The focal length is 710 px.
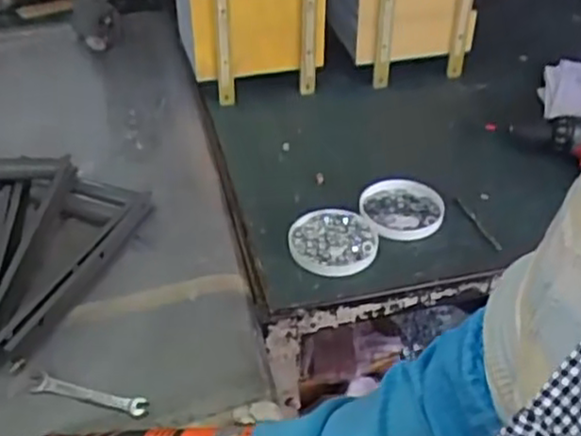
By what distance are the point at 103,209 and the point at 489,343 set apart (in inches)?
25.23

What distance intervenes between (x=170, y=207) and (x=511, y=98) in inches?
25.26

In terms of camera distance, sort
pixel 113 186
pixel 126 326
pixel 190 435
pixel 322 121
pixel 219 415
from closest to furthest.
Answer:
pixel 190 435, pixel 219 415, pixel 126 326, pixel 113 186, pixel 322 121

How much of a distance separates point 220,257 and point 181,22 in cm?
69.4

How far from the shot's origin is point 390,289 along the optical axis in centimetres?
78.3

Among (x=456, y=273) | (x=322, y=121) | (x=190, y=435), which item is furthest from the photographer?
(x=322, y=121)

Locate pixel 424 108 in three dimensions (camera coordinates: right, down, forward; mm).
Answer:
(221, -181, 1153)

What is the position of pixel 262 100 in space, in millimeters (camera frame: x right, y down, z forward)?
(-47, -197, 1190)

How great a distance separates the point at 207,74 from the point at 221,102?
53 mm

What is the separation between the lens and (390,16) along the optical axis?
3.928 ft

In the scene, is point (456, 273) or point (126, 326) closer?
point (126, 326)

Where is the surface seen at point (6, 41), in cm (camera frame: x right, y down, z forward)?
(-60.7, -37.8, 153.6)

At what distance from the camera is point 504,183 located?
0.961 m

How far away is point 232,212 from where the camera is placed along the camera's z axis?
92.9 centimetres

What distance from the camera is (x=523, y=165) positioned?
38.89 inches

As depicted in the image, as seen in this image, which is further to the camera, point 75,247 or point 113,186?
point 113,186

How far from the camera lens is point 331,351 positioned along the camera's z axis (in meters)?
1.116

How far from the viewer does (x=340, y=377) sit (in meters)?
1.100

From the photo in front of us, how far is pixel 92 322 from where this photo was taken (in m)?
0.743

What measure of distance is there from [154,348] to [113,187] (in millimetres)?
296

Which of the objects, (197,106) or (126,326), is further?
(197,106)

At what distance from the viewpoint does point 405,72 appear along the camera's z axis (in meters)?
1.286

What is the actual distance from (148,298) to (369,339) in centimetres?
46.2
